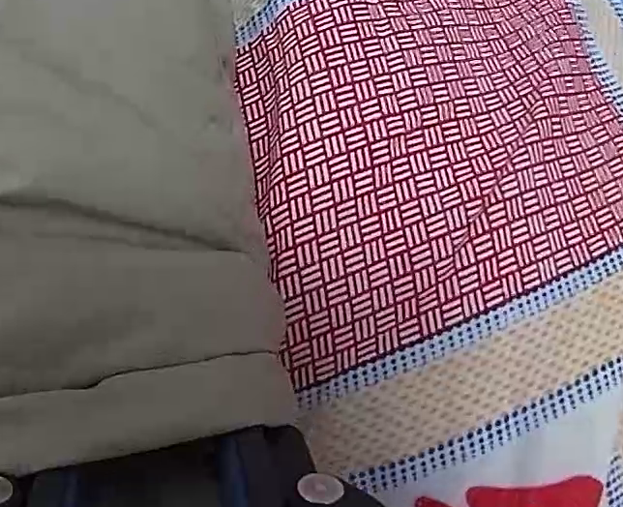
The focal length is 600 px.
Find the distance between the surface at (343, 455) and the camera.
~0.124 m

Determine whether the surface at (6, 480) or the surface at (4, 38) is closer to the camera.
the surface at (6, 480)

Find which of the surface at (347, 363) and the surface at (170, 108) lies farther from the camera.
the surface at (347, 363)

